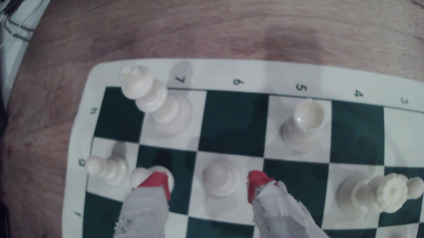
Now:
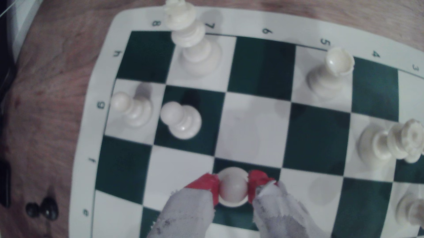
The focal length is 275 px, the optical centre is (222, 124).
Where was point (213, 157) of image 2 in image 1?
[187, 216]
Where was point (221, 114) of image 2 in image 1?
[193, 173]
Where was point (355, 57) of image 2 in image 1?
[334, 101]
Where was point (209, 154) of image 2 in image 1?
[183, 213]
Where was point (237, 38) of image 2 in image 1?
[207, 92]
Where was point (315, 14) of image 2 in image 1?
[290, 56]
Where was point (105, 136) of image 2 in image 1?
[87, 192]
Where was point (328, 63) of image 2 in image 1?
[295, 120]
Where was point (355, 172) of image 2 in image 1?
[334, 223]
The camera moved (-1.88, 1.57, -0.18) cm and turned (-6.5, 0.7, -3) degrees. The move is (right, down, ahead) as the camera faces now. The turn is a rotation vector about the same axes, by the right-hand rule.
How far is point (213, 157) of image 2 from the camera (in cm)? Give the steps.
Match in image 1: (187, 216)
Lens distortion: too large to triangulate
Depth by eye ≈ 15.2 cm
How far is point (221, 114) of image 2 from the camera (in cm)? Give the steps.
Match in image 1: (193, 173)
Lens distortion: small
Corrected for the turn = (193, 173) rotated by (6.5, -0.7, 3) degrees = (188, 140)
Parallax in x = 188 − 221 = -33 px
Pixels from centre = 188 − 222 = -34 px
Depth = (focal length × move right − pixels from centre × move ahead) / parallax = (275 × (-1.88) − (-34) × (-0.18)) / (-33) = (-517 − 6.12) / (-33) = -523.12 / (-33) = 15.9 cm
